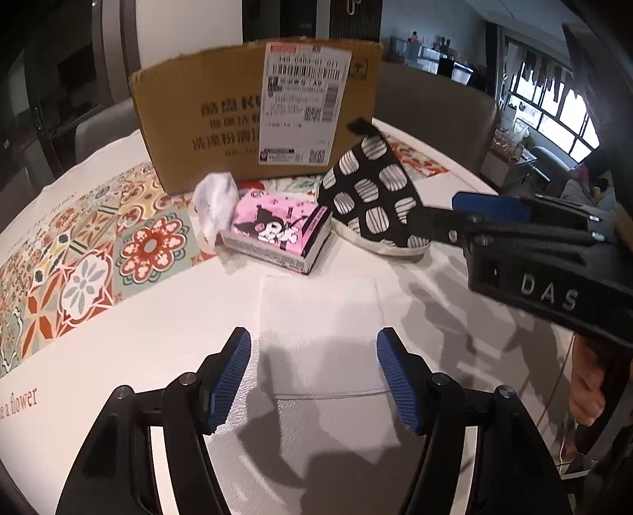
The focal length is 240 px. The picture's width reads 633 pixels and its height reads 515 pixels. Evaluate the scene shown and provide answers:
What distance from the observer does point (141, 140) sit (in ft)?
1.230

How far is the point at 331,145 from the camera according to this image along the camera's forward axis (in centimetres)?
22.2

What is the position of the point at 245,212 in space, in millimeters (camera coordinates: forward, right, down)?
(170, -50, -42)

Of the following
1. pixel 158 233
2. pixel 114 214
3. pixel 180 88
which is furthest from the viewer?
pixel 114 214

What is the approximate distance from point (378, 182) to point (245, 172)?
144 millimetres

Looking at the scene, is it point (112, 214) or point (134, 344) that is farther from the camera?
point (112, 214)

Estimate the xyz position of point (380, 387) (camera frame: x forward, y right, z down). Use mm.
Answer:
(124, 38, 67)

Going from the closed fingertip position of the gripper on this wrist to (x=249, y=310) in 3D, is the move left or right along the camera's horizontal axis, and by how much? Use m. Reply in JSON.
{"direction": "left", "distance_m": 0.042}

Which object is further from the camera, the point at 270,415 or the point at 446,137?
the point at 446,137

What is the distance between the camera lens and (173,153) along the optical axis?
19.0cm

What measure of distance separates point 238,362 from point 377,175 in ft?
0.460

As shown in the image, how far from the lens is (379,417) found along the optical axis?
114 mm

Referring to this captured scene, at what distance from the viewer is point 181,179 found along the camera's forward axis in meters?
0.217

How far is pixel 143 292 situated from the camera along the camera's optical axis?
0.157m

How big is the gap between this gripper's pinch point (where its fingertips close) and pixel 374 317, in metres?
0.046

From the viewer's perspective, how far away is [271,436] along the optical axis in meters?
0.107

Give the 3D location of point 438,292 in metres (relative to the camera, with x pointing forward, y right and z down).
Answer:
(0.166, 0.094, 0.017)

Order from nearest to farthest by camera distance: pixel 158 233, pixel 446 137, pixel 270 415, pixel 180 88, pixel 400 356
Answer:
1. pixel 400 356
2. pixel 270 415
3. pixel 180 88
4. pixel 158 233
5. pixel 446 137

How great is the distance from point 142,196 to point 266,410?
0.277m

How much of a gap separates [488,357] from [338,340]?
0.367 feet

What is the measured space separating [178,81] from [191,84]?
0.014m

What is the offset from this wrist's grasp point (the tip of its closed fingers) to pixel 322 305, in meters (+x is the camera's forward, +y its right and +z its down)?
(0.027, 0.006, -0.012)

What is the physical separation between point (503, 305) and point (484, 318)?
1.18 inches

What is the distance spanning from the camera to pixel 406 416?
0.072 meters

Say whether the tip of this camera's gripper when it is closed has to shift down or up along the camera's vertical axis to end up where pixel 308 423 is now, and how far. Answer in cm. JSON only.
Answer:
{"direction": "down", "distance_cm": 4.8}

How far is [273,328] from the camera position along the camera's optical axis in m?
0.147

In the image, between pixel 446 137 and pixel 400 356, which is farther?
pixel 446 137
